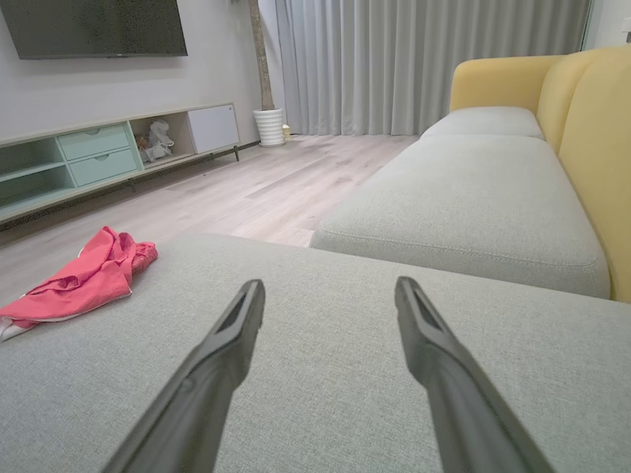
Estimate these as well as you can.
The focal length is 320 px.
Okay, point [156, 53] versus point [181, 227]: which one's closer to the camera?
point [181, 227]

which one closer to camera, point [101, 64] or point [236, 138]?
point [101, 64]

Find the distance between point [449, 141] and the camera. Answer in m. Round it. Just the number.
1.3

Give an estimate of the distance between point [236, 138] and point [181, 227]. Answer in m. Round it. Just the number.
1.5

